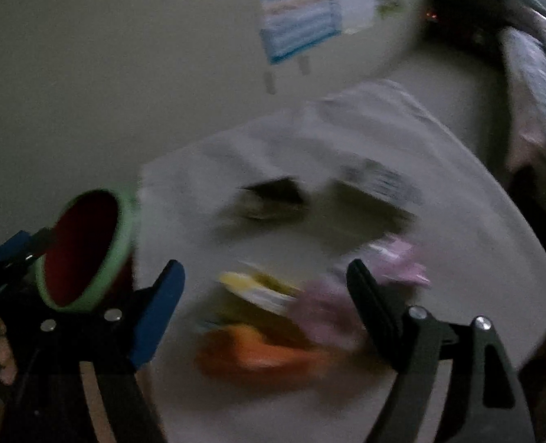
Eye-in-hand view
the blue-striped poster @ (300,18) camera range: 60.4cm.
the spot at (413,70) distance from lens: 121.8cm.
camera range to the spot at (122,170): 52.6cm.
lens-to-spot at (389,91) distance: 40.5cm.
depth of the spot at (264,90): 70.1cm.
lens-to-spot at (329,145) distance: 36.0cm.
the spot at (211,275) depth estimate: 28.4cm.
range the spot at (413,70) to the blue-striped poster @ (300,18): 107.8cm.
